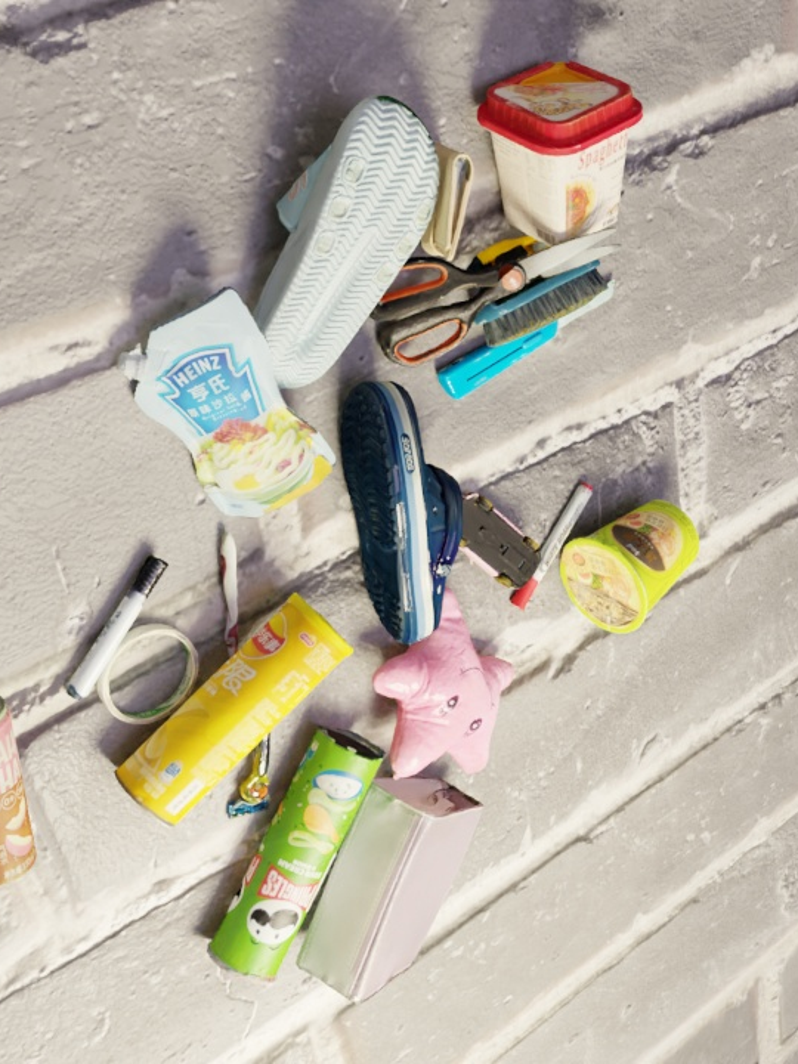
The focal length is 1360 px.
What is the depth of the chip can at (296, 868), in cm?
126.0
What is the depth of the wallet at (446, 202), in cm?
109.9
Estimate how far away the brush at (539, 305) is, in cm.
123.3
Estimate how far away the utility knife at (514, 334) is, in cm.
127.4
